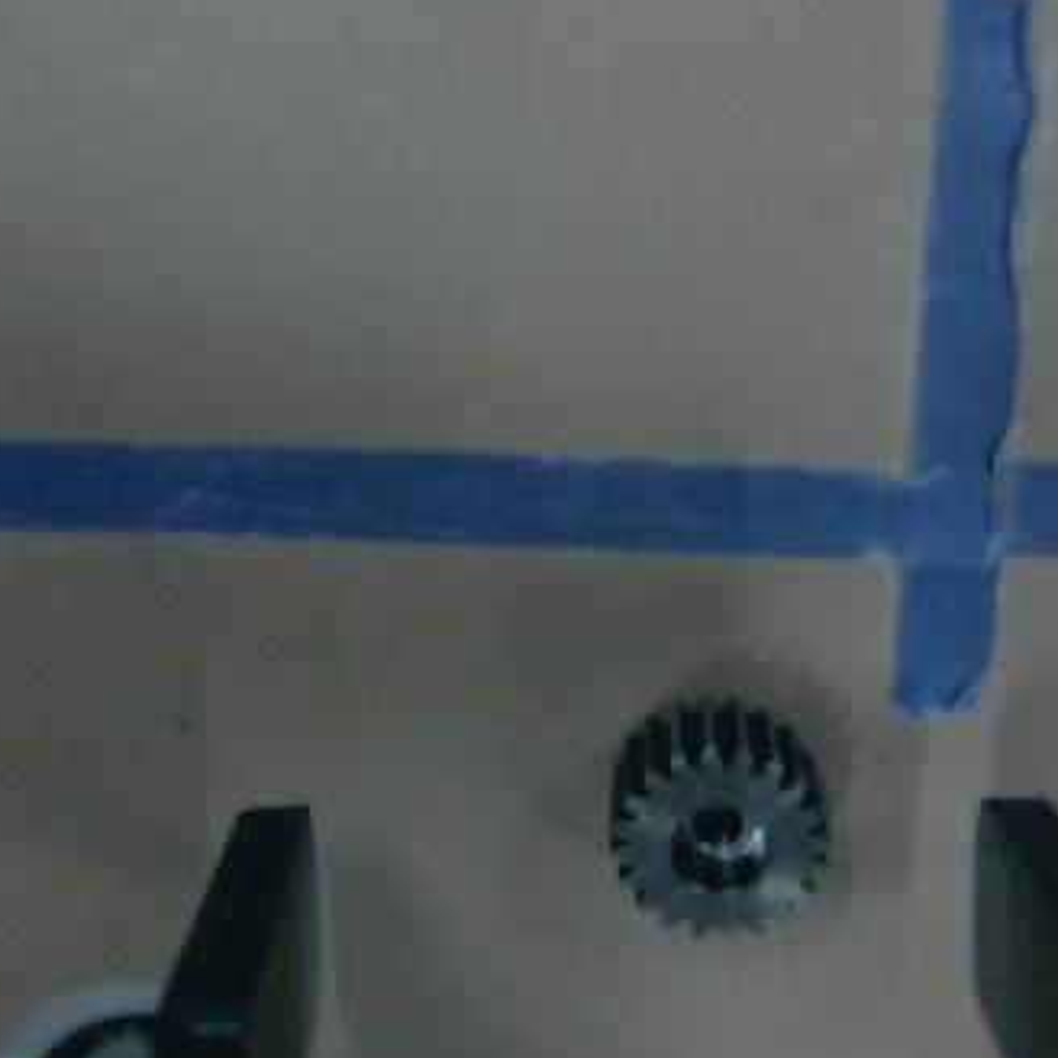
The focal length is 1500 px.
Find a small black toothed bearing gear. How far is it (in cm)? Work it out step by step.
Pixel: (720, 833)
Edge pixels: (712, 705), (724, 930)
Size in pixels = sqrt((724 - 712)^2 + (930 - 705)^2) = 225 px
Actual size: about 2.2 cm
Distance from the camera = focal length * actual size / size in pixels = 1500 * 2.2 / 225 = 14.7 cm
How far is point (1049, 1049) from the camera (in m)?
0.130
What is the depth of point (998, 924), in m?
0.144
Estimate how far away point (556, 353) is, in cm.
14.9
